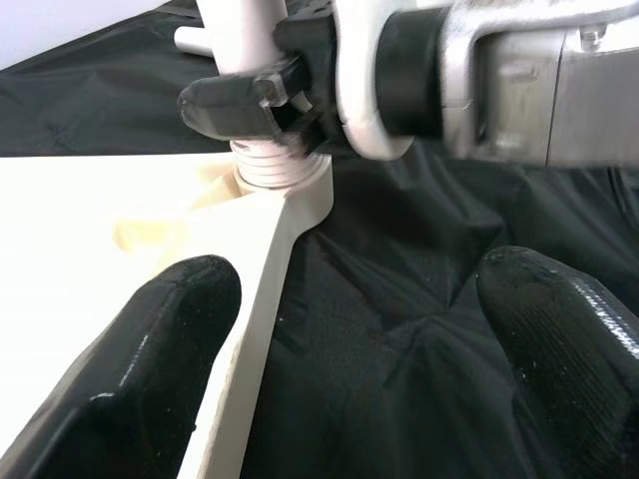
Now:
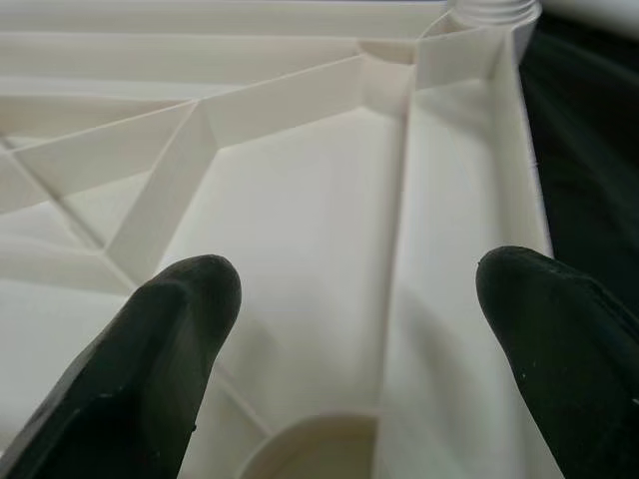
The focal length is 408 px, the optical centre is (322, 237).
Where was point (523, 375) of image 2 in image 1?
on the gripper
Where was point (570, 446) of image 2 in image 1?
on the gripper
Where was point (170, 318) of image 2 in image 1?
on the gripper
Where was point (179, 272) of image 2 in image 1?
on the gripper
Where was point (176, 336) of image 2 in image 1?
on the gripper
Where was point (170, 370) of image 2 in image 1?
on the gripper
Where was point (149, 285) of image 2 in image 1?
on the gripper
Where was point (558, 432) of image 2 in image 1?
on the gripper
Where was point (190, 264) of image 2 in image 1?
on the gripper
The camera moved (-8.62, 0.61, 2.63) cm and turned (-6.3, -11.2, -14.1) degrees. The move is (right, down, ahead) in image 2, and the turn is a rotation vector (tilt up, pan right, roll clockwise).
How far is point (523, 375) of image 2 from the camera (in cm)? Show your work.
In image 1: it moves with the camera, so can't triangulate
Estimated depth: about 8.5 cm
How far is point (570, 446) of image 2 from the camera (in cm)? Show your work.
In image 1: it moves with the camera, so can't triangulate
Estimated depth: about 7.0 cm
